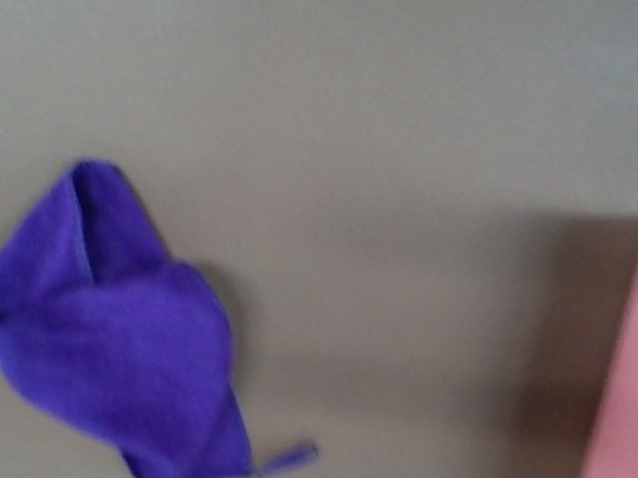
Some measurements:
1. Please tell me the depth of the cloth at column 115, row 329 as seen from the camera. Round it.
37 cm.
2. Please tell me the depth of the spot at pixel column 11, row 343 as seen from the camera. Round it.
36 cm.
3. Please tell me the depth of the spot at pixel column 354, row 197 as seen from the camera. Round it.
40 cm.
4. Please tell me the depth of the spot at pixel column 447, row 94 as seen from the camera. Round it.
39 cm.
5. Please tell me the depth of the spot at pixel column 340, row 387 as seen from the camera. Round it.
42 cm.
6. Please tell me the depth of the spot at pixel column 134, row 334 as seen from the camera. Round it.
37 cm.
